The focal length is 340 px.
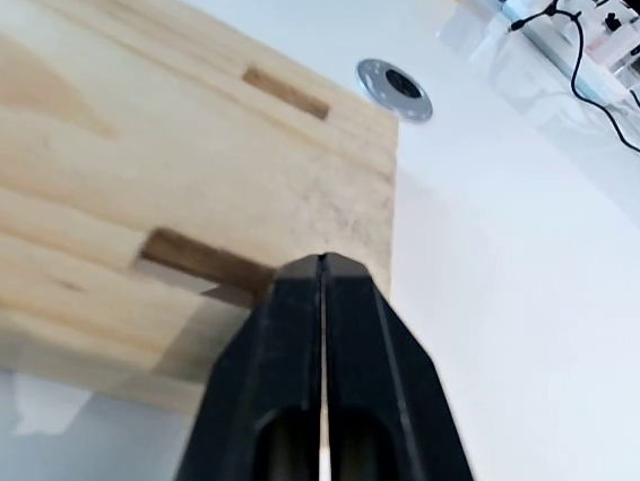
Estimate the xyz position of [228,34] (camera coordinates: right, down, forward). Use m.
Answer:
(-0.038, -0.086, 0.146)

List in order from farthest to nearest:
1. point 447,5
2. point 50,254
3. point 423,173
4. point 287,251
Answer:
1. point 447,5
2. point 423,173
3. point 287,251
4. point 50,254

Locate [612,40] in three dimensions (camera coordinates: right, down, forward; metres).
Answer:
(0.413, -0.283, 0.496)

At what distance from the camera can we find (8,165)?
79 mm

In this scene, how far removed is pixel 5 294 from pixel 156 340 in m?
0.030

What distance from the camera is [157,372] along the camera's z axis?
2.94 inches

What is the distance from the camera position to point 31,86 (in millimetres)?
93

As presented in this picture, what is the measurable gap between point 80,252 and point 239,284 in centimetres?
3.8

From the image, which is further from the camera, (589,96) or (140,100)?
(589,96)

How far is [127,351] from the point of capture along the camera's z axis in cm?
7.2

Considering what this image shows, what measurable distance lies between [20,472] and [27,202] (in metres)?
0.058

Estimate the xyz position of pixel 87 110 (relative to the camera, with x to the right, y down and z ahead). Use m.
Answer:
(-0.066, -0.037, 0.097)

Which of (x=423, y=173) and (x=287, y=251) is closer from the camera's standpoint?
(x=287, y=251)

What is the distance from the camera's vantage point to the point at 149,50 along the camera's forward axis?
0.397ft

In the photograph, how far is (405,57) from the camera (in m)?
0.279

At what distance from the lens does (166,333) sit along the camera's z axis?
0.078 meters

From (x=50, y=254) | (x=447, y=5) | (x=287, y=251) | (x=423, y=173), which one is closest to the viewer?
(x=50, y=254)

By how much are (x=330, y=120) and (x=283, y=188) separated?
4.7 centimetres

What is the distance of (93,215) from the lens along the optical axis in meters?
0.082

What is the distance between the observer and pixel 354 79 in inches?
8.81

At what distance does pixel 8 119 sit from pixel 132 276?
0.052 m

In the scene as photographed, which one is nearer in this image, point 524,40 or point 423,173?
point 423,173

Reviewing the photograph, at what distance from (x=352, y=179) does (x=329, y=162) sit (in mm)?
11
